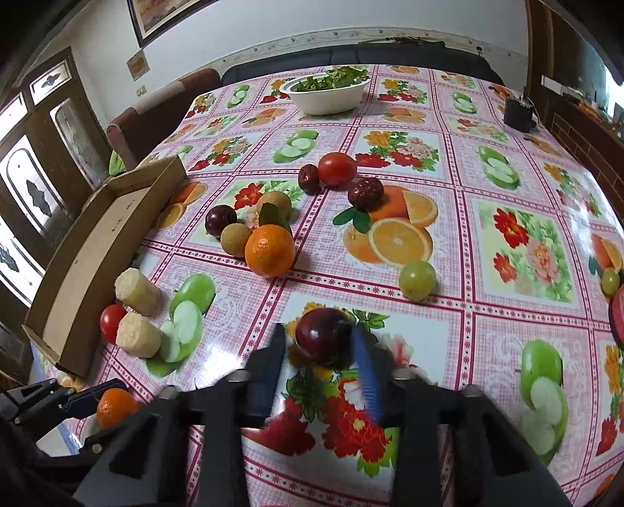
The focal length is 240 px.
1. Verify: the point at (369, 338) has smaller depth from the camera than the point at (169, 91). Reply YES or NO.
YES.
2. Nearer to camera: the point at (169, 197), or the point at (179, 103)?
The point at (169, 197).
3. Checking: how far is the point at (431, 252) from my camera right now?
15.2cm.
4. Is the point at (522, 245) or the point at (238, 97) the nearer one?
The point at (522, 245).
